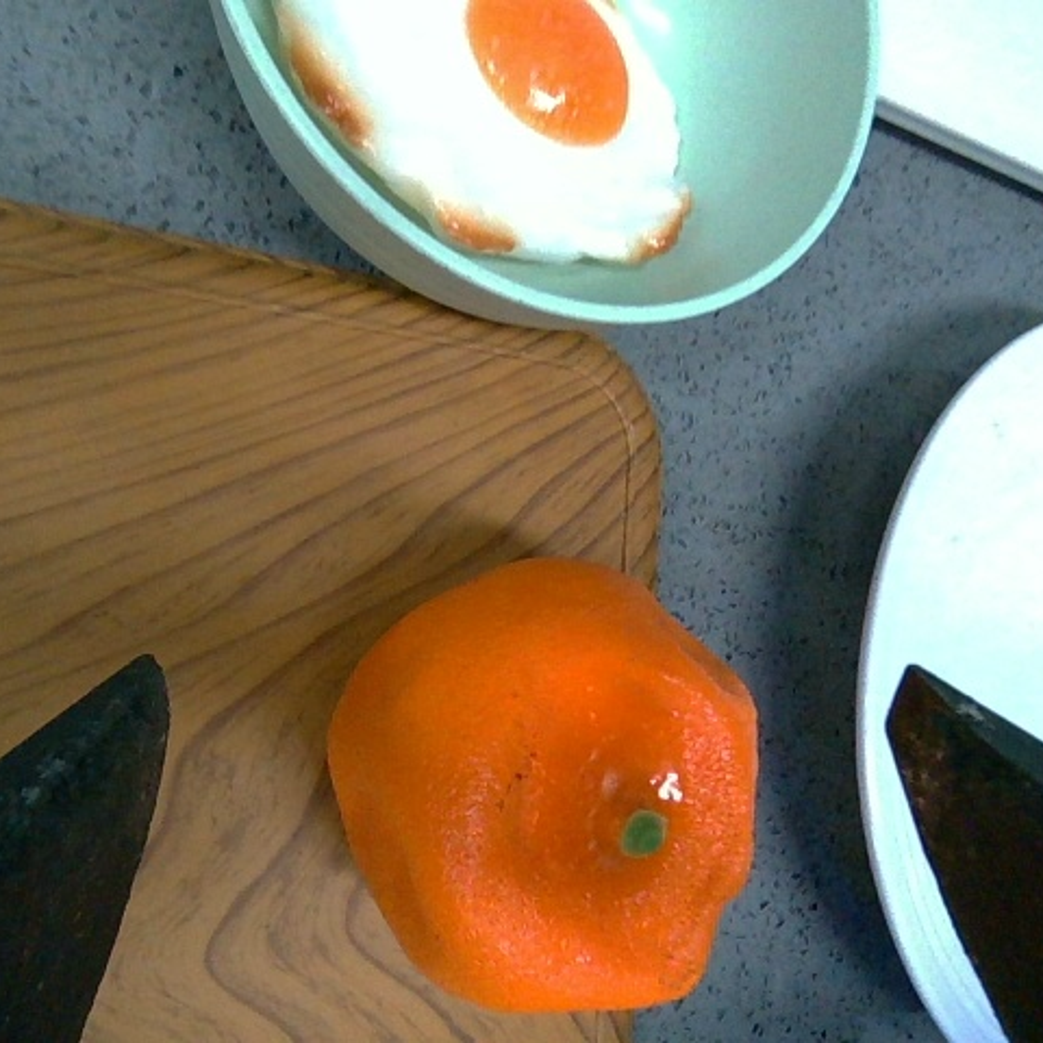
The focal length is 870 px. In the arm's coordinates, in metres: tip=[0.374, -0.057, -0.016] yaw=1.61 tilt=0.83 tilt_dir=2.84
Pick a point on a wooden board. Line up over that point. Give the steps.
Wooden board: at (59, 446)
Spot straight below the gripper: (441, 722)
Error right in the image ≈ -0.058 m
Error up in the image ≈ 0.046 m
Image right, in the arm's axes = (cos(yaw), sin(yaw)) = (cos(1.61), sin(1.61)) = (-0.039, 0.999)
Image up, in the arm's axes = (-sin(yaw), cos(yaw)) = (-0.999, -0.039)
Move = error right · image right + error up · image up = -0.058 · (-0.039, 0.999) + 0.046 · (-0.999, -0.039) = (-0.044, -0.060) m
New position = tip + move = (0.374, -0.057) + (-0.044, -0.060) = (0.330, -0.117) m
Distance to move = √((-0.044)² + (-0.060)²) = 0.074 m
Lined up before moving (within 0.02 m)? 0.074 ≥ 0.02, so no
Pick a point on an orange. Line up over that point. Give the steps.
Orange: at (542, 748)
Spot straight below the gripper: (441, 722)
Error right in the image ≈ 0.013 m
Error up in the image ≈ -0.004 m
Image right, in the arm's axes = (cos(yaw), sin(yaw)) = (cos(1.61), sin(1.61)) = (-0.039, 0.999)
Image up, in the arm's axes = (-sin(yaw), cos(yaw)) = (-0.999, -0.039)
Move = error right · image right + error up · image up = 0.013 · (-0.039, 0.999) + (-0.004) · (-0.999, -0.039) = (0.003, 0.013) m
New position = tip + move = (0.374, -0.057) + (0.003, 0.013) = (0.377, -0.044) m
Distance to move = √(0.003² + 0.013²) = 0.013 m
Lined up before moving (within 0.02 m)? 0.013 < 0.02, so yes
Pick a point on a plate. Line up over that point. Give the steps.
Plate: at (1004, 581)
Spot straight below the gripper: (441, 722)
Error right in the image ≈ 0.181 m
Error up in the image ≈ 0.044 m
Image right, in the arm's axes = (cos(yaw), sin(yaw)) = (cos(1.61), sin(1.61)) = (-0.039, 0.999)
Image up, in the arm's axes = (-sin(yaw), cos(yaw)) = (-0.999, -0.039)
Move = error right · image right + error up · image up = 0.181 · (-0.039, 0.999) + 0.044 · (-0.999, -0.039) = (-0.051, 0.179) m
New position = tip + move = (0.374, -0.057) + (-0.051, 0.179) = (0.323, 0.122) m
Distance to move = √((-0.051)² + 0.179²) = 0.186 m
Lined up before moving (within 0.02 m)? 0.186 ≥ 0.02, so no
